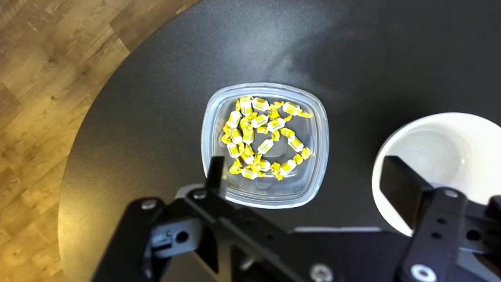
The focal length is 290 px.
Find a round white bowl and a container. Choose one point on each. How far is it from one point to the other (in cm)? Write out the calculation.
Round white bowl: pixel (446, 144), depth ≈ 39.2 cm
Container: pixel (267, 193), depth ≈ 44.8 cm
Offset in the image plane ≈ 25.3 cm
Depth offset = 44.8 - 39.2 = 5.6 cm
Total distance = sqrt(offset in the image plane^2 + depth offset^2) = sqrt(25.3^2 + 5.6^2) = 25.9 cm
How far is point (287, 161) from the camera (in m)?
0.44
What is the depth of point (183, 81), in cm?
44.4
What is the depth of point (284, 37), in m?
0.41
